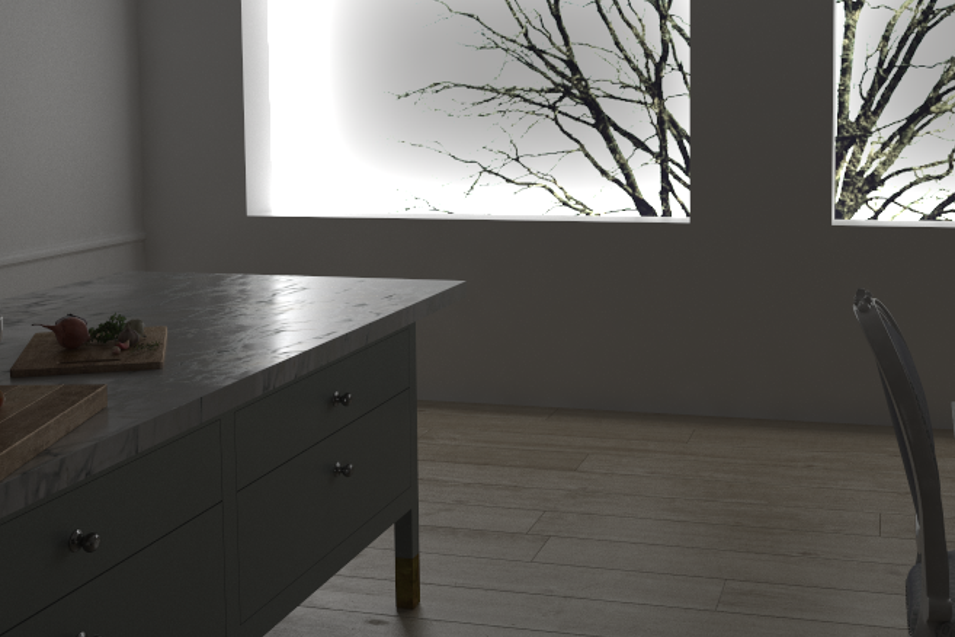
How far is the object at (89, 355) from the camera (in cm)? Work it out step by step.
Edges: (16, 358), (167, 348)
True span ≈ 24.5 cm
Apparent span = √((167 - 16)² + (358 - 348)²) = 151 px
Focal length ≈ 1290 px
Distance from the camera = focal length × true span / apparent span = 1290 × 24.5 / 151 = 209.3 cm
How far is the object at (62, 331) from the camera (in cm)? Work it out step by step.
Edges: (33, 326), (87, 326)
True span ≈ 8.6 cm
Apparent span = 87 - 33 = 54 px
Distance from the camera = focal length × true span / apparent span = 1290 × 8.6 / 54 = 205.4 cm
